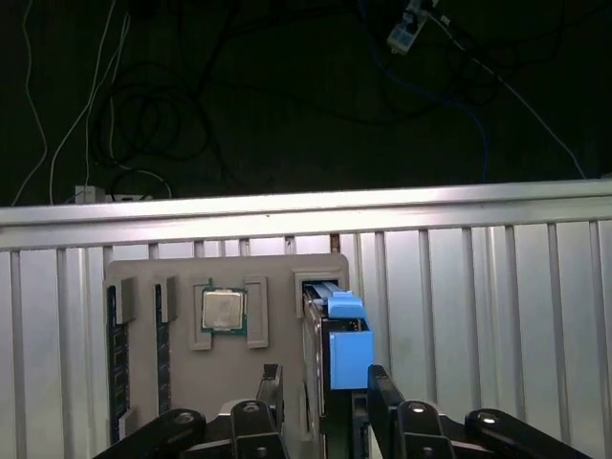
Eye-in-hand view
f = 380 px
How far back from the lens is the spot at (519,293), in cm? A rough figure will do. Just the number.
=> 34
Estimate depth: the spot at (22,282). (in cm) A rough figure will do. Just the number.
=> 32
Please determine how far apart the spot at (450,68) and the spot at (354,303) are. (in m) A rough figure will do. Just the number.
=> 1.24
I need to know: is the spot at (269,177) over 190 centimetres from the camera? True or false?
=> false
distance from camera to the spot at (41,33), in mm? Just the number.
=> 1176
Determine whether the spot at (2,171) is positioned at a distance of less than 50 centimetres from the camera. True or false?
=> false
